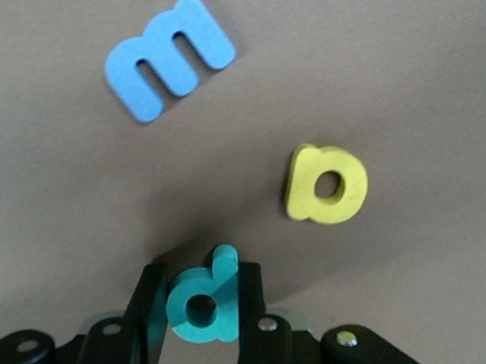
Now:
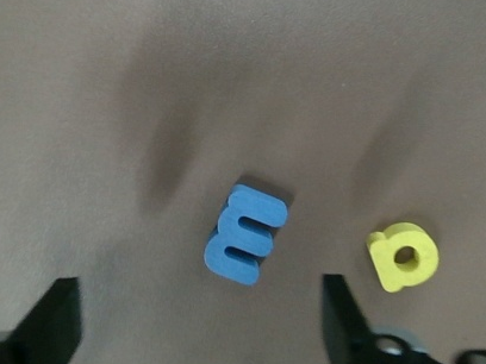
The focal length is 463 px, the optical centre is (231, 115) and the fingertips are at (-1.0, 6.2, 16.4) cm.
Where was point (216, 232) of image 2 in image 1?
[139, 35]
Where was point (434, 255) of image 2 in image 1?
[360, 197]
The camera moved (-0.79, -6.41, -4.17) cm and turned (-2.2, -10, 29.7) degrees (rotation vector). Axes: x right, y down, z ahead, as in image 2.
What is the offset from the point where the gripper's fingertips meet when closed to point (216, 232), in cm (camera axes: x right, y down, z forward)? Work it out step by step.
Match in image 1: (139, 35)
Lens distortion: small
With the camera's turn undone = (139, 35) rotated by (2.2, 10, -29.7) degrees = (186, 54)
Shift in y = 54 - 232 = -178 px
Pixels from centre = 54 - 115 = -61 px
Depth = (focal length * move down - pixels from centre * move ahead) / shift = (463 * (-6.41) - (-61) * (-4.17)) / (-178) = (-2967.83 - 254.37) / (-178) = -3222.2 / (-178) = 18.1 cm
Right of the camera = (x - centre x) * depth / focal length = (216 - 231) * 18.1 / 463 = -0.6 cm
Down from the camera = (y - centre y) * depth / focal length = (232 - 115) * 18.1 / 463 = 4.6 cm
From the fingertips = (right, down, depth) - fingertips = (-0.6, 4.6, 18.1) - (-1.0, 6.2, 16.4) = (0.4, -1.6, 1.7) cm
If I closed now, would that point be between the fingertips? no
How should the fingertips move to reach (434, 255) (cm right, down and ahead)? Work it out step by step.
Match in image 1: (360, 197)
Lens distortion: small
With the camera's turn undone = (360, 197) rotated by (2.2, 10, -29.7) degrees = (470, 84)
Shift in y = 84 - 255 = -171 px
Pixels from centre = 84 - 115 = -31 px
Depth = (focal length * move down - pixels from centre * move ahead) / shift = (463 * (-6.41) - (-31) * (-4.17)) / (-171) = (-2967.83 - 129.27) / (-171) = -3097.1 / (-171) = 18.1 cm
Right of the camera = (x - centre x) * depth / focal length = (434 - 231) * 18.1 / 463 = 7.9 cm
Down from the camera = (y - centre y) * depth / focal length = (255 - 115) * 18.1 / 463 = 5.5 cm
From the fingertips = (right, down, depth) - fingertips = (7.9, 5.5, 18.1) - (-1.0, 6.2, 16.4) = (8.9, -0.7, 1.7) cm
If I closed now, would that point be between the fingertips? no
